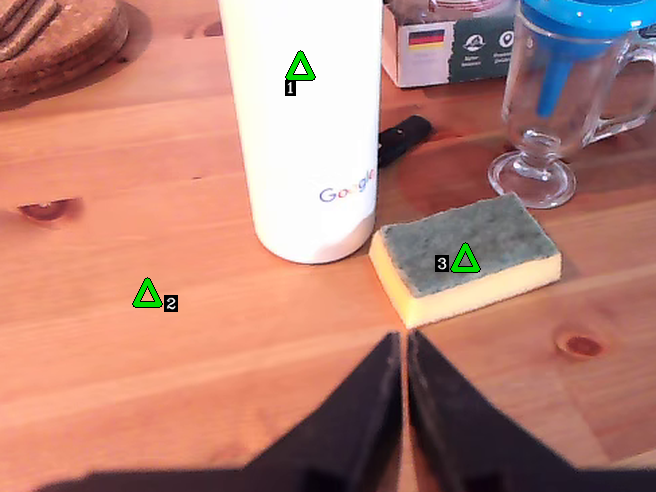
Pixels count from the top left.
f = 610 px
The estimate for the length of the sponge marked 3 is 8.6 centimeters.
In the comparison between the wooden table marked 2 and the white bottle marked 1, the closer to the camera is the white bottle.
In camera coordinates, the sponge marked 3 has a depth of 29.7 centimeters.
